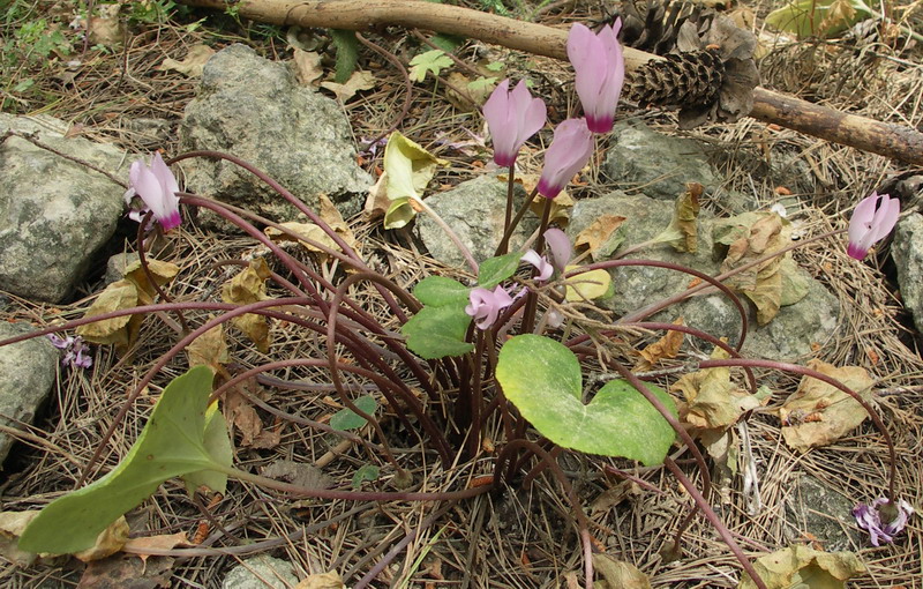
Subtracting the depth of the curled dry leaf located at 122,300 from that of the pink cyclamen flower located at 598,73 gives -11.8 centimeters.
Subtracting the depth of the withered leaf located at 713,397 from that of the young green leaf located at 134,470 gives -6.3 centimeters.
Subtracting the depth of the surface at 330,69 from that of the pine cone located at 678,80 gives -9.7 centimeters.
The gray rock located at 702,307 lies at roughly 49.0 centimeters from the camera.
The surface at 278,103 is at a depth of 54.8 centimeters.
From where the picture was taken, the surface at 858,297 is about 51.7 centimeters away.
